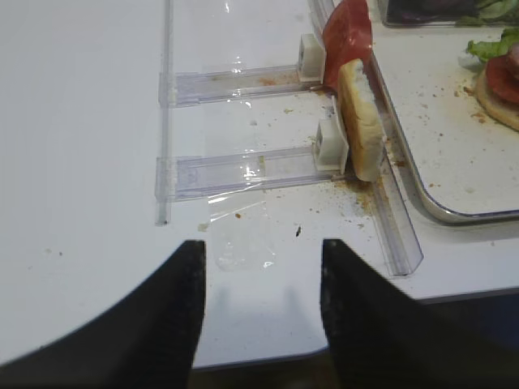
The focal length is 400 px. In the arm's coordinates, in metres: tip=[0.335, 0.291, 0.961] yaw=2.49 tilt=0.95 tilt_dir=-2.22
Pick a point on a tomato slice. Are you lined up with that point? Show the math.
Tomato slice: at (349, 36)
Going straight down, the gripper lands at: (262, 354)
Gap right in the picture ≈ 0.076 m
Gap up in the picture ≈ 0.233 m
Picture right, in the arm's axes = (cos(yaw), sin(yaw)) = (cos(2.49), sin(2.49)) = (-0.795, 0.606)
Picture up, in the arm's axes = (-sin(yaw), cos(yaw)) = (-0.606, -0.795)
Move = gap right × picture right + gap up × picture up = 0.076 × (-0.795, 0.606) + 0.233 × (-0.606, -0.795) = (-0.202, -0.139) m
Target = tip + move = (0.335, 0.291) + (-0.202, -0.139) = (0.133, 0.152) m
Distance to move = √((-0.202)² + (-0.139)²) = 0.245 m
Lined up (within 0.02 m)? 0.245 ≥ 0.02, so no
